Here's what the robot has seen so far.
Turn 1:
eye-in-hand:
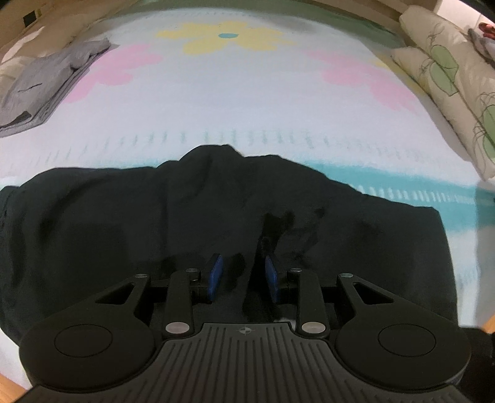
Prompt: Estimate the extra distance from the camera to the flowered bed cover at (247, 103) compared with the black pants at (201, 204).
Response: Roughly 11.1 centimeters

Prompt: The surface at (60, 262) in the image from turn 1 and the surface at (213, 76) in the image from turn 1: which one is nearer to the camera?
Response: The surface at (60, 262) in the image from turn 1

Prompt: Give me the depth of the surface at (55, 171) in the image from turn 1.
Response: Roughly 18.3 centimeters

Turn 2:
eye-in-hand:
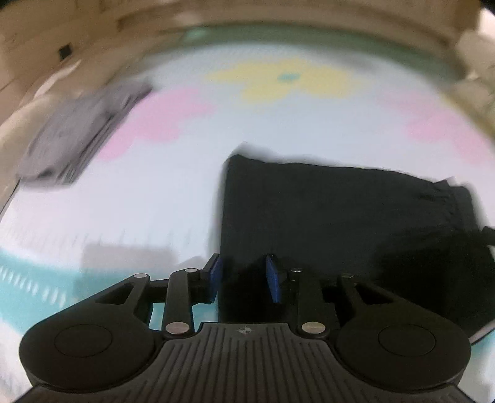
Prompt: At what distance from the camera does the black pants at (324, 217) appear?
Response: Roughly 18.2 centimeters

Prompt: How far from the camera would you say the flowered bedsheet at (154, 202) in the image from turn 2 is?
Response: Roughly 22.3 centimeters

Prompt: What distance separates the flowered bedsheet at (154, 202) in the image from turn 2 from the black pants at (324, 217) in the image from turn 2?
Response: Roughly 16.5 centimeters

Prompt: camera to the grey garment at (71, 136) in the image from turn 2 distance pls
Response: Roughly 27.2 centimeters

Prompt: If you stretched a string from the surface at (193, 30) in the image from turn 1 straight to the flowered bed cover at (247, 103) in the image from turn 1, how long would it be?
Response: Roughly 37.2 centimeters

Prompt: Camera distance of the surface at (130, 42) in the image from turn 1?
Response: Roughly 41.3 centimeters

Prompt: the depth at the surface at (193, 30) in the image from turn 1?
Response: Roughly 46.2 centimeters

